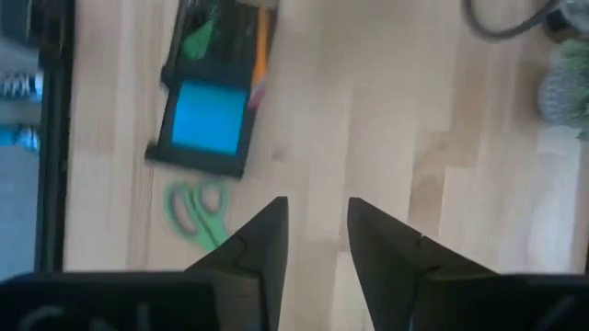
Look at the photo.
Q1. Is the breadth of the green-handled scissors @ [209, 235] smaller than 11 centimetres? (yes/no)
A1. yes

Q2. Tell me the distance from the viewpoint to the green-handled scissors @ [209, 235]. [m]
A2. 0.36 metres

